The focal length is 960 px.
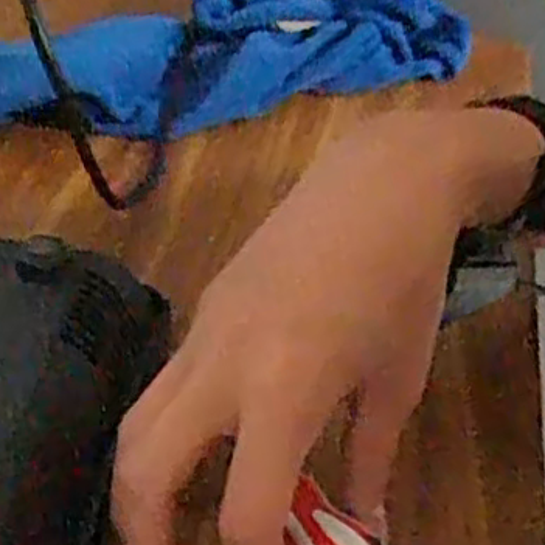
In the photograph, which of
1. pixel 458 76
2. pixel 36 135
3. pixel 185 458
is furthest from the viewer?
pixel 458 76

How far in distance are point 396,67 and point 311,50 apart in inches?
2.70

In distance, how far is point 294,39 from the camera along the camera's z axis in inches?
25.78

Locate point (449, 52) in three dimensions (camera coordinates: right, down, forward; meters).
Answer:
(0.126, -0.157, 0.709)

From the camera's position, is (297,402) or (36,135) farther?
(36,135)

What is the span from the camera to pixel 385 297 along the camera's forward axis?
0.34 meters

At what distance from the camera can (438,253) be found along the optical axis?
0.34m

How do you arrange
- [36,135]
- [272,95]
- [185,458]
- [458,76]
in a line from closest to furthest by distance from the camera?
[185,458] → [36,135] → [272,95] → [458,76]

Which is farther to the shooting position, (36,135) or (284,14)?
(284,14)

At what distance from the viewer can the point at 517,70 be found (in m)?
0.74

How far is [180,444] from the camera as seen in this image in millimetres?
313

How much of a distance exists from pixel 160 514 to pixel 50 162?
315 millimetres

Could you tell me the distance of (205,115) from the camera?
23.97 inches

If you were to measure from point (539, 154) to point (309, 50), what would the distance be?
31.2 centimetres

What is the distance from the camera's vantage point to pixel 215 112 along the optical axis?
0.61 meters

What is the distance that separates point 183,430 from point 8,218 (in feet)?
1.01

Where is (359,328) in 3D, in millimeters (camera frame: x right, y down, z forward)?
(30, 19, 332)

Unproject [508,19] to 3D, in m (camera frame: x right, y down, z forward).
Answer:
(0.171, -0.184, 0.729)

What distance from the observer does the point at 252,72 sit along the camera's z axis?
635 mm

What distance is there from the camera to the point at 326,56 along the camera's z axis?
65.5 centimetres

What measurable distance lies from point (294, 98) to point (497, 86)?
0.18 meters

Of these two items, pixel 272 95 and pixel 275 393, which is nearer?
pixel 275 393

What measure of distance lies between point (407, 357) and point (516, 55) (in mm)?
462
